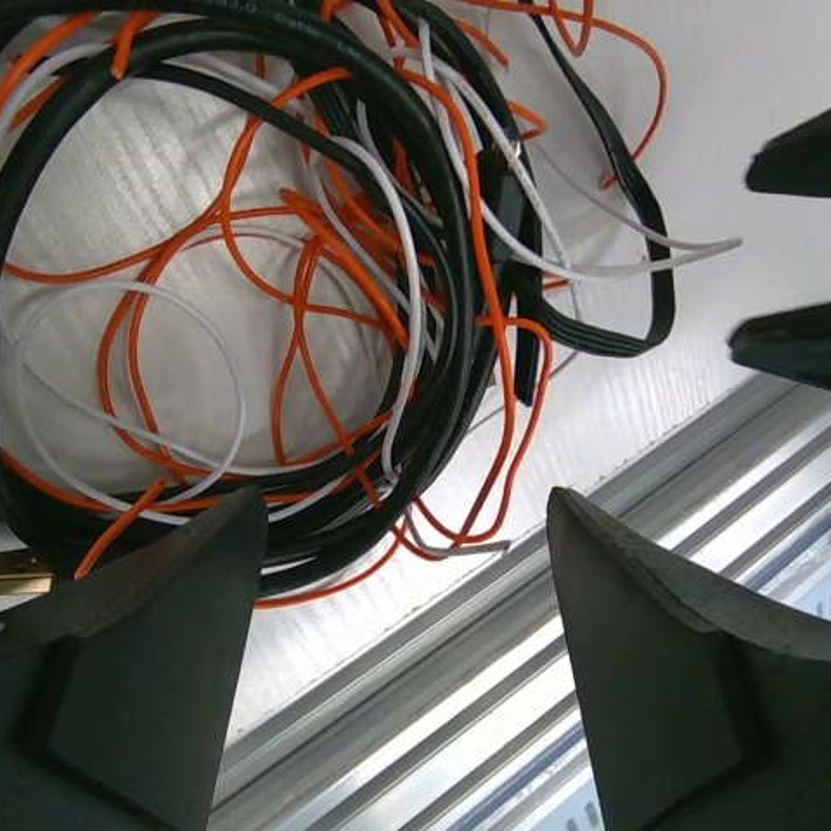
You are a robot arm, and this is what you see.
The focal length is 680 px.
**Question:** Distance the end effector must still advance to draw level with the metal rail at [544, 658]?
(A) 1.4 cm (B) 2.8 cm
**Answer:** A

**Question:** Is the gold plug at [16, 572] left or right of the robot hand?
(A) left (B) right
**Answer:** A

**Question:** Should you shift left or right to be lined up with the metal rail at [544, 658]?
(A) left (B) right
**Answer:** B

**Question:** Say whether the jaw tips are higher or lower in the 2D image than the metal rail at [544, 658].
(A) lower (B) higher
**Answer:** B

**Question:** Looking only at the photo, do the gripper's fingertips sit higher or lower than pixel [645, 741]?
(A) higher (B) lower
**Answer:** A

